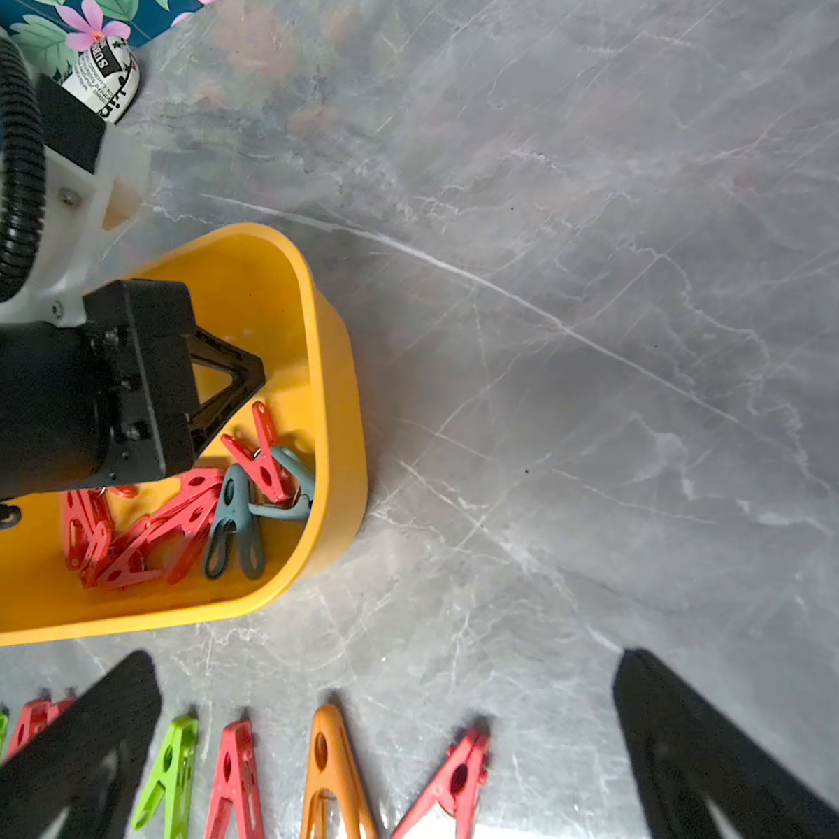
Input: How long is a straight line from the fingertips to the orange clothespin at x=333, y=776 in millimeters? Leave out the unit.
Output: 147
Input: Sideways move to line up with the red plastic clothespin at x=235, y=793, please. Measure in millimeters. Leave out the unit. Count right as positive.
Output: -66
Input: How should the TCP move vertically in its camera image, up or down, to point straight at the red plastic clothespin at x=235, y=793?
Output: down
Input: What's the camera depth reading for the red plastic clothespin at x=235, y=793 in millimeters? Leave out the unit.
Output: 223
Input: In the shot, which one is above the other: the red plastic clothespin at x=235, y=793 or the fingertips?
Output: the fingertips
